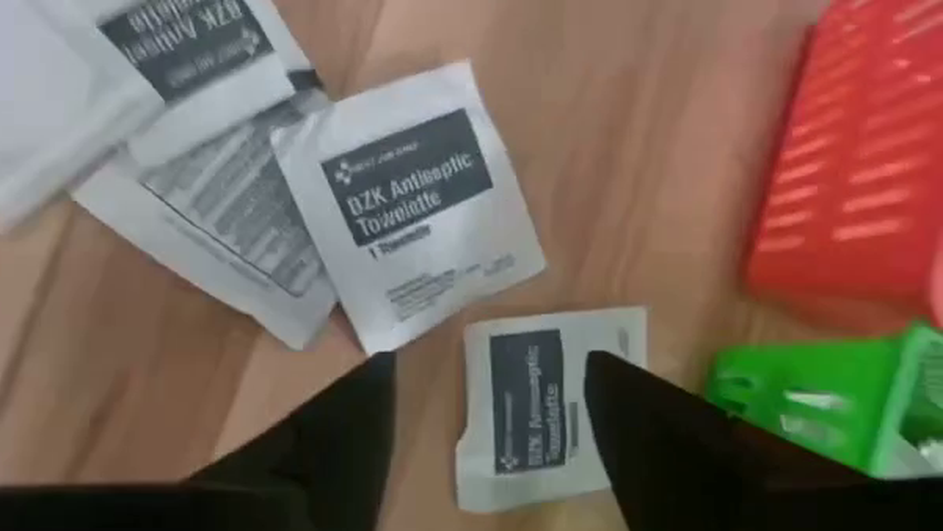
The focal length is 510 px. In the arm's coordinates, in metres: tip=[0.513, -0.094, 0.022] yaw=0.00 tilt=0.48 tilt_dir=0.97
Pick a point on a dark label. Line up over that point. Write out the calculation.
Dark label: pixel (404, 178)
Spot straight below the gripper: (466, 359)
Gap right in the picture: about -0.018 m
Gap up in the picture: about 0.044 m
Picture right, in the arm's axes = (cos(yaw), sin(yaw)) = (cos(0.00), sin(0.00)) = (1.000, 0.000)
Picture up, in the arm's axes = (-sin(yaw), cos(yaw)) = (0.000, 1.000)
Move = gap right * picture right + gap up * picture up = -0.018 * (1.000, 0.000) + 0.044 * (0.000, 1.000) = (-0.018, 0.044) m
New position = tip + move = (0.513, -0.094) + (-0.018, 0.044) = (0.495, -0.050) m
Length of the move = sqrt((-0.018)^2 + 0.044^2) = 0.048 m
Lined up to begin with (within 0.02 m)? 0.048 >= 0.02, so no
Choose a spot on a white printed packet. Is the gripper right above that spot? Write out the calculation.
White printed packet: pixel (526, 453)
Spot straight below the gripper: (466, 359)
Gap right in the picture: about 0.017 m
Gap up in the picture: about -0.025 m
Picture right, in the arm's axes = (cos(yaw), sin(yaw)) = (cos(0.00), sin(0.00)) = (1.000, 0.000)
Picture up, in the arm's axes = (-sin(yaw), cos(yaw)) = (0.000, 1.000)
Move = gap right * picture right + gap up * picture up = 0.017 * (1.000, 0.000) + (-0.025) * (0.000, 1.000) = (0.017, -0.025) m
New position = tip + move = (0.513, -0.094) + (0.017, -0.025) = (0.530, -0.119) m
Length of the move = sqrt(0.017^2 + (-0.025)^2) = 0.030 m
Lined up (within 0.02 m)? 0.030 >= 0.02, so no
